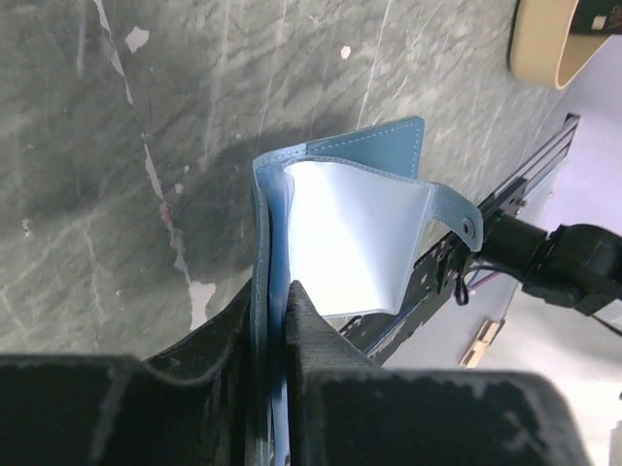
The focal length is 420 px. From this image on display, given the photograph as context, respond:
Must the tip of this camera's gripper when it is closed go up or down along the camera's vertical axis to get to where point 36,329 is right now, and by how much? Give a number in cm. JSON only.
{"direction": "down", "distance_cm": 1.9}

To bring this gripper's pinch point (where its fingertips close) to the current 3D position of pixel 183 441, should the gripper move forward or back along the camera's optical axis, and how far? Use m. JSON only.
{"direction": "back", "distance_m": 0.098}

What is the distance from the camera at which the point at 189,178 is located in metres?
0.179

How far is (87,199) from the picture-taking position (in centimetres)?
15.0

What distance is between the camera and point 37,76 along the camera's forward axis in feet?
0.402

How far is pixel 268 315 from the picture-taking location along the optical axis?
0.110m

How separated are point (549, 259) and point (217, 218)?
1.263 feet

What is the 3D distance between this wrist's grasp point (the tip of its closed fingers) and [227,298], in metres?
0.092

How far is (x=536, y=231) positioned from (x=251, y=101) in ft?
1.345

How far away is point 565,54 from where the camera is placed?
39.5 cm

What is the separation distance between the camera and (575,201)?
0.723m

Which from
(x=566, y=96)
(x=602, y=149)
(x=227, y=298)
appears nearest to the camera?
(x=227, y=298)

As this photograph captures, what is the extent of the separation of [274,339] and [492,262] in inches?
17.71

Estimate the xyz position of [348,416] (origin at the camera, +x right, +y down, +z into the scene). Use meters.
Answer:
(0.003, 0.014, 0.032)

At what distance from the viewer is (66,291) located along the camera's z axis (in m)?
0.159

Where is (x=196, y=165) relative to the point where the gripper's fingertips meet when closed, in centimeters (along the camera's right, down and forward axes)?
(-3.7, -4.7, 3.0)

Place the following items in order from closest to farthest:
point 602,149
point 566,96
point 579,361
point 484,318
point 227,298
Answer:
point 227,298
point 566,96
point 602,149
point 484,318
point 579,361

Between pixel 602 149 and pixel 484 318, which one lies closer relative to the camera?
pixel 602 149

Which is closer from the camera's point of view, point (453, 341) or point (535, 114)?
point (535, 114)

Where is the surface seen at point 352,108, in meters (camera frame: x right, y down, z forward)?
(0.023, -0.071, 0.240)

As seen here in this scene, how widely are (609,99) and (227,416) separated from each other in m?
0.740

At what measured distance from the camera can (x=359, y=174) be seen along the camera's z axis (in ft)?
0.584

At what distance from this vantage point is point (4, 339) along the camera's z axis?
0.488 ft

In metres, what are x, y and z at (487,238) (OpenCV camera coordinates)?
(0.204, 0.006, 0.493)

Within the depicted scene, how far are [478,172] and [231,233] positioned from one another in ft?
1.038

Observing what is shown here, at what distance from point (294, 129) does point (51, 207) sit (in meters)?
0.118

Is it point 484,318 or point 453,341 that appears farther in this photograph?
point 484,318
